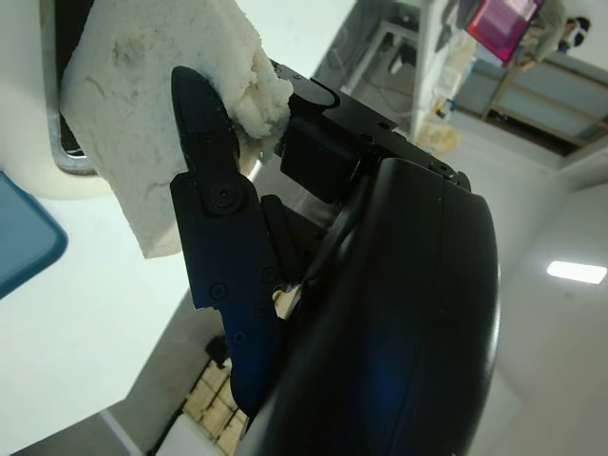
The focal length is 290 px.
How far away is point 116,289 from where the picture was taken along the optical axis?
1.561ft

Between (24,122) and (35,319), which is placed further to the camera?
(35,319)

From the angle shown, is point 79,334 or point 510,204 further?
point 510,204

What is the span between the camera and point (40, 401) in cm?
47.3

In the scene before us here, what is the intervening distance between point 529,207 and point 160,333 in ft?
17.540

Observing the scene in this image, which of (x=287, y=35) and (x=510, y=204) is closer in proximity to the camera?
(x=287, y=35)

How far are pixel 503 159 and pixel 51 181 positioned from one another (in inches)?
220.48

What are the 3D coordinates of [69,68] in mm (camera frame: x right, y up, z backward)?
(-106, 73, -132)

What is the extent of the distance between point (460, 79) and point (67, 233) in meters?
1.834

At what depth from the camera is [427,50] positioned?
1100mm

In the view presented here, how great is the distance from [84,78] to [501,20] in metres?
1.709

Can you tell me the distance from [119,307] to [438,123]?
1.939 metres

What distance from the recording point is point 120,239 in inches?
16.74

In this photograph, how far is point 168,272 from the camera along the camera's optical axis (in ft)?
1.876

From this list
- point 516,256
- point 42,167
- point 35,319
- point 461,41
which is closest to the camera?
point 42,167

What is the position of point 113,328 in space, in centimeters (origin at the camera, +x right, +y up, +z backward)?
(-33.3, -19.4, -52.4)

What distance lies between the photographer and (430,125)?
1.843 metres

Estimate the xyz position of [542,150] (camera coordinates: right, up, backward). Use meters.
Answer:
(3.813, 1.111, -4.307)

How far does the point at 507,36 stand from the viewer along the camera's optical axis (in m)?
1.250

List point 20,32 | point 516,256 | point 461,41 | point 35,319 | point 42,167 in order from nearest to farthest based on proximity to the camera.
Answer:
1. point 20,32
2. point 42,167
3. point 35,319
4. point 461,41
5. point 516,256

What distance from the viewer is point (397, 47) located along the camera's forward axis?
2734 millimetres

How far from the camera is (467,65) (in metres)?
1.486

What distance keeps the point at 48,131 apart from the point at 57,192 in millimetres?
38
